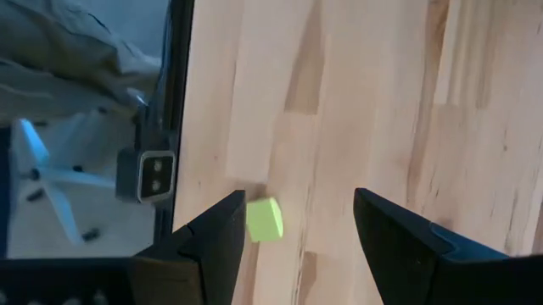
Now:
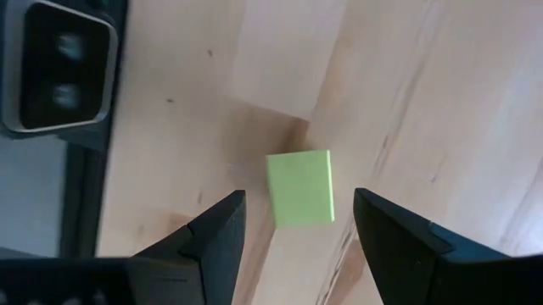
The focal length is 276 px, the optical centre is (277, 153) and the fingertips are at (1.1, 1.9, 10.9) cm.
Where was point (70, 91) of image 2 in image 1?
[157, 182]
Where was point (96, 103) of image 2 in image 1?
[167, 186]
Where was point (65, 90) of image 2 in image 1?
[155, 182]
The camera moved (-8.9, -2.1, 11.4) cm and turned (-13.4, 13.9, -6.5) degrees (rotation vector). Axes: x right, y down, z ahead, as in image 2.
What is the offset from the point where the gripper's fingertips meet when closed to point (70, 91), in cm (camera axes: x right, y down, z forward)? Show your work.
Same point in image 1: (157, 182)
Lens distortion: small
Corrected for the turn = (157, 182) rotated by (13.4, -13.9, 6.5) degrees = (65, 96)
Parallax in x = 65 - 70 = -5 px, too small to triangulate
Depth by eye ≈ 10.2 cm
Right of the camera = (x - centre x) × depth / focal length = (70 - 277) × 10.2 / 276 = -7.6 cm
Down from the camera = (y - centre y) × depth / focal length = (91 - 153) × 10.2 / 276 = -2.3 cm
Offset = (right, down, depth) - fingertips = (-7.6, -2.3, 10.2) - (1.1, 1.9, 10.9) = (-8.7, -4.2, -0.7) cm
Between the fingers? no
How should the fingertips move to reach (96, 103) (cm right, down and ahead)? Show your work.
Same point in image 1: (167, 186)
Lens distortion: small
Corrected for the turn = (167, 186) rotated by (13.4, -13.9, 6.5) degrees = (79, 102)
Parallax in x = 79 - 96 = -17 px
Pixels from centre = 79 - 277 = -198 px
Depth = (focal length × move right - pixels from centre × move ahead) / parallax = (276 × (-8.9) - (-198) × 11.4) / (-17) = (-2456.4 - (-2257.2)) / (-17) = -199.2 / (-17) = 11.7 cm
Right of the camera = (x - centre x) × depth / focal length = (96 - 277) × 11.7 / 276 = -7.7 cm
Down from the camera = (y - centre y) × depth / focal length = (103 - 153) × 11.7 / 276 = -2.1 cm
Offset = (right, down, depth) - fingertips = (-7.7, -2.1, 11.7) - (1.1, 1.9, 10.9) = (-8.8, -4.0, 0.8) cm
Between the fingers? no
